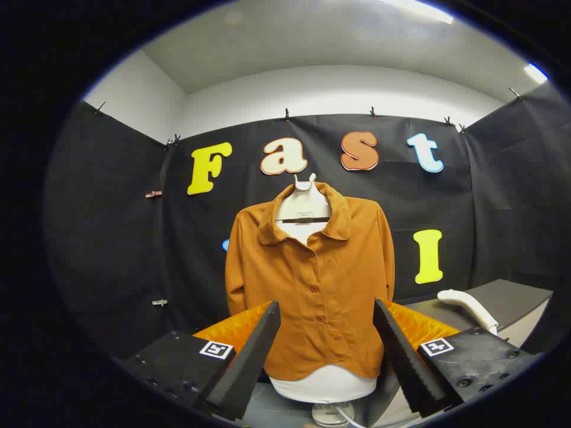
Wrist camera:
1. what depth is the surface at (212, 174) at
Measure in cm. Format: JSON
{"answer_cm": 99.9}
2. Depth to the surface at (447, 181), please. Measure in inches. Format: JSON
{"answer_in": 31.8}
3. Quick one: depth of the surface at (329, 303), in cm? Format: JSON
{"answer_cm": 41.5}
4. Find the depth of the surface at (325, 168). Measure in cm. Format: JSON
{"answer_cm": 94.2}
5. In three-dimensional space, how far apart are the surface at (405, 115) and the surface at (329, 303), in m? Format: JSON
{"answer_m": 1.314}
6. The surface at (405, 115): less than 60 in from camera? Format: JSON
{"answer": true}
